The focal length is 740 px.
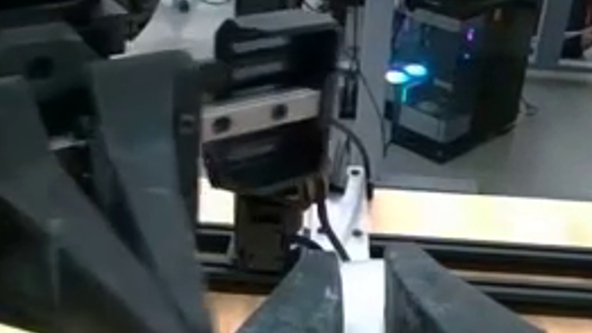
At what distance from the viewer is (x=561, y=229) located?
0.67 m

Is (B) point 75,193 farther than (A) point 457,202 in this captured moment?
No

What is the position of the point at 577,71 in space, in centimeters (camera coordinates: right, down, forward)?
(110.3, -37.4, 289.7)

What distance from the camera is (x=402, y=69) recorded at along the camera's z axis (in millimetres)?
2339

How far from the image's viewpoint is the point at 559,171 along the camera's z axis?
2288 millimetres

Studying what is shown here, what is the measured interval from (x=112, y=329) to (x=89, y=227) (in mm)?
22

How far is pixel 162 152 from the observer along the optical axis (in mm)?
169

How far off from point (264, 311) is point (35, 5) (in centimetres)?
13.6

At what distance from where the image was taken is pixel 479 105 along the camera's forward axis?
7.746ft

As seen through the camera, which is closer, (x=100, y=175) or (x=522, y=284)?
(x=100, y=175)

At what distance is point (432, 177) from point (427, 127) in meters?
0.19

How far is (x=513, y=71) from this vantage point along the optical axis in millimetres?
2450

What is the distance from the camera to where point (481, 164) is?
2.31 m

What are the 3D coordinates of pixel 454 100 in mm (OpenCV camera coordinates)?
(480, -199, 2241)

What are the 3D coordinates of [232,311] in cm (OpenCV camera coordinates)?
(-4.9, 11.1, 56.4)

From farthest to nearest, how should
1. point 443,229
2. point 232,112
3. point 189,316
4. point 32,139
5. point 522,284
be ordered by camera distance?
point 443,229, point 522,284, point 232,112, point 32,139, point 189,316

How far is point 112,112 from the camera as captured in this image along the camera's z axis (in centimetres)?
17.2

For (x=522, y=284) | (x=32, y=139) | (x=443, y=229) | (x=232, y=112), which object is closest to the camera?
(x=32, y=139)

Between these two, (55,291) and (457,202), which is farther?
(457,202)

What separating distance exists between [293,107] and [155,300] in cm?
10.9

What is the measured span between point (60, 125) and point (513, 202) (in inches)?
23.43

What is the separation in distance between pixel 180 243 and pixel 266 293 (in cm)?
44.0

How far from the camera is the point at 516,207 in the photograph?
0.70 m
